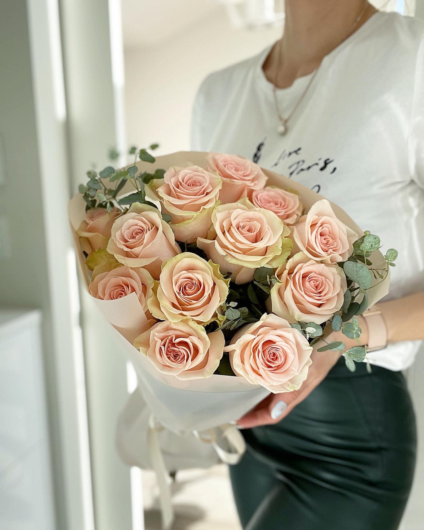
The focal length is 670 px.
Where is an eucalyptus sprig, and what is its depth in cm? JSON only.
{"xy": [117, 182], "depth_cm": 70.3}
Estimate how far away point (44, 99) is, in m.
1.087
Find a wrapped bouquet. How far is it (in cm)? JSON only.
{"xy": [220, 278], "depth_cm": 57.2}
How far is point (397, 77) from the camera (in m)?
0.760
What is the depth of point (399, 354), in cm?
84.0
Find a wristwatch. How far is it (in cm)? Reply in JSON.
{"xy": [375, 329], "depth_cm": 76.4}
